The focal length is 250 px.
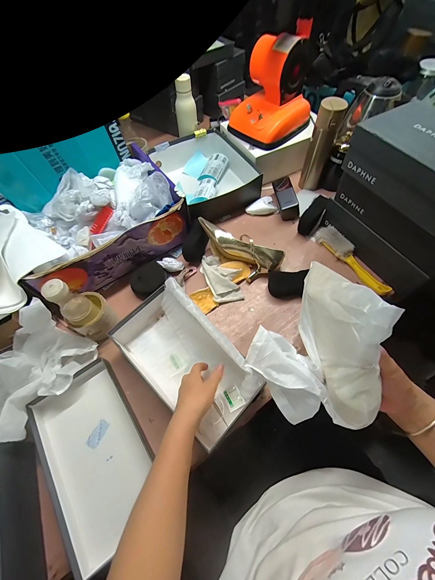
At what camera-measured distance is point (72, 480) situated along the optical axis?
1.479 feet

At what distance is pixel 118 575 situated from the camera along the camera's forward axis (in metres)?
0.221

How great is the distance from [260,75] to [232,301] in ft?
2.071

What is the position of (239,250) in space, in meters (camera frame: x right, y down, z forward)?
(0.056, -0.098, 0.617)

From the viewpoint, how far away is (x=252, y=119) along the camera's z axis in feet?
2.337

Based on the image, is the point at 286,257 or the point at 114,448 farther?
the point at 286,257

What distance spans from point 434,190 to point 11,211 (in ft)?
2.868

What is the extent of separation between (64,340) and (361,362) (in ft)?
1.839

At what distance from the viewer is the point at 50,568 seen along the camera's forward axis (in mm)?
402

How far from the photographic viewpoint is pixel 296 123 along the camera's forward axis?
756mm

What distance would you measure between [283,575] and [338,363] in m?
0.228

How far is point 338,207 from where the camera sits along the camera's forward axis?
0.634 metres

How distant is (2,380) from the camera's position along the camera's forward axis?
0.490 metres

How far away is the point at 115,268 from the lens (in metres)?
0.625

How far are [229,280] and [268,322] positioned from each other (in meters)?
0.139

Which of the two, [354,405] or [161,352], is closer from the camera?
[354,405]

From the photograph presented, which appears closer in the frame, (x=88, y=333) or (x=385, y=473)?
(x=88, y=333)

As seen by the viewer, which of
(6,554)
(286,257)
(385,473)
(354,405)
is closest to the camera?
(354,405)

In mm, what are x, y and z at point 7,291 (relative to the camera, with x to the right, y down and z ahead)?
(-427, 3, 502)

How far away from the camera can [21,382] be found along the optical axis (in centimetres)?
48.4

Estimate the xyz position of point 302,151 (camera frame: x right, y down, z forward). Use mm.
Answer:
(263, -431, 764)

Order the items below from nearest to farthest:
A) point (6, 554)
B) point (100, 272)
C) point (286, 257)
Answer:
point (6, 554) → point (100, 272) → point (286, 257)

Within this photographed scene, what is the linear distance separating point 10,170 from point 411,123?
87.0 centimetres
